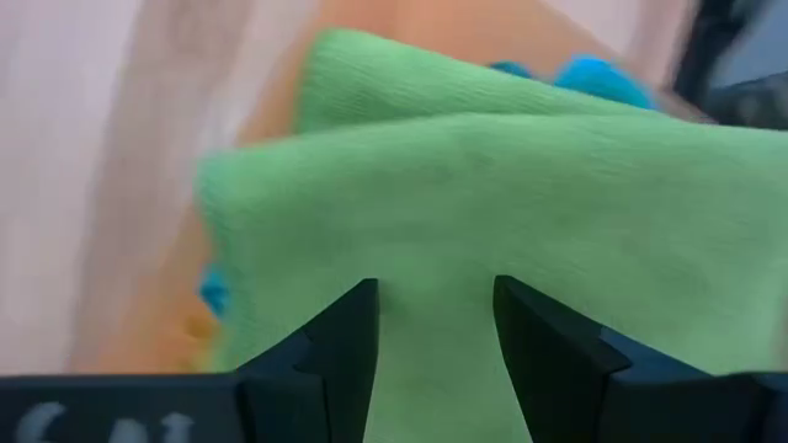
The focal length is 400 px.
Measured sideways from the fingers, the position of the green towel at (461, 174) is 0.6 centimetres to the right.
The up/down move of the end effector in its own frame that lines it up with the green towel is 3.3 centimetres up.
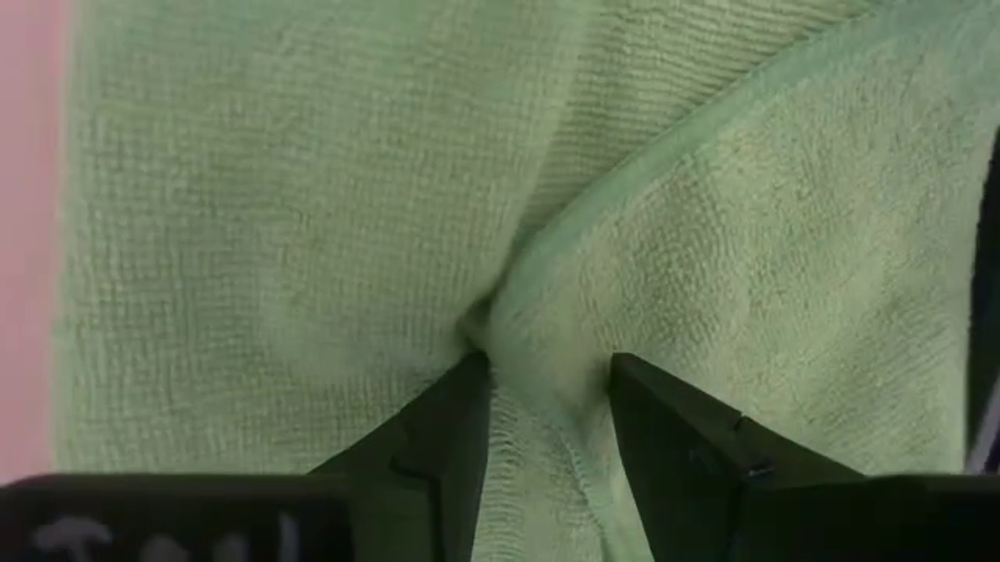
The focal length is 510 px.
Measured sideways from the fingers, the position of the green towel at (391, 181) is 3.0 centimetres to the left.
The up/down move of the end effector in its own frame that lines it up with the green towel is 4.2 centimetres up.
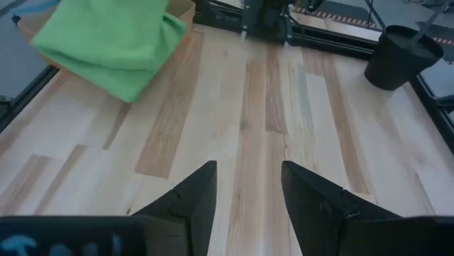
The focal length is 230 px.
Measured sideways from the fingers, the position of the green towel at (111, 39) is 18.5 centimetres to the left.
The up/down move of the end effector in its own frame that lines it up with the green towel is 6.1 centimetres up.
